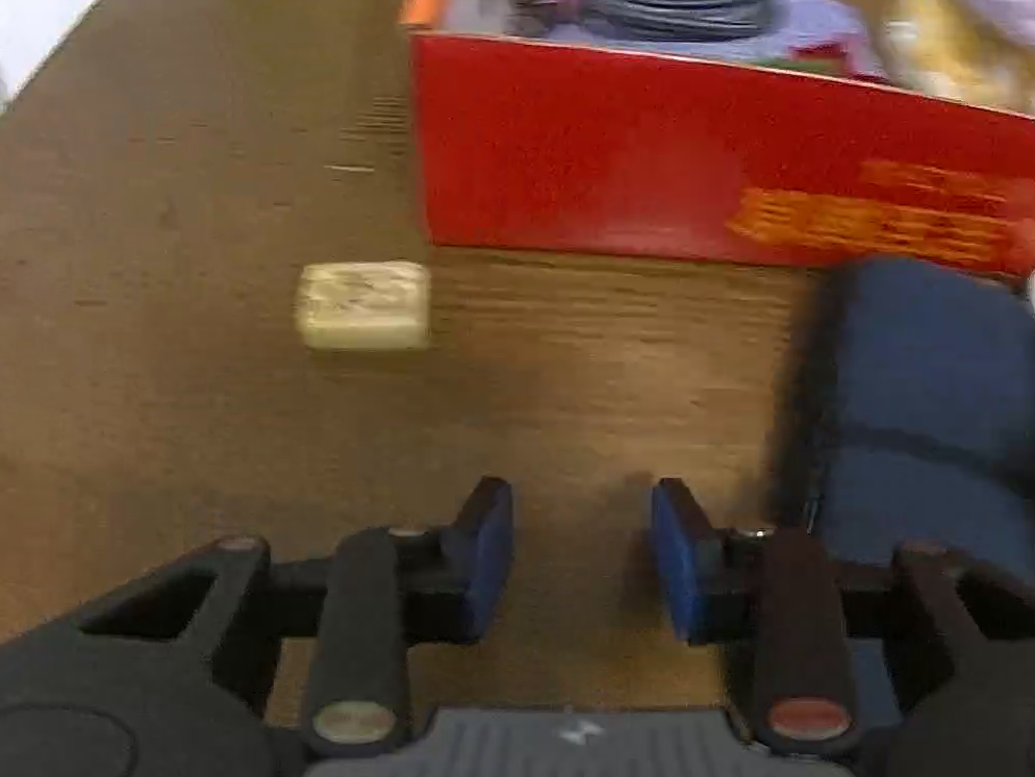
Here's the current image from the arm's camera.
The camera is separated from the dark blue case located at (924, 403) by 18 cm.
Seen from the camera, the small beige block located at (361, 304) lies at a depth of 19 cm.
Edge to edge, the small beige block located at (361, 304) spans 2 cm.
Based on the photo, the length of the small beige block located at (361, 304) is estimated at 4 cm.
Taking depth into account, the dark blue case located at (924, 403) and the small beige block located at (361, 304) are 14 cm apart.
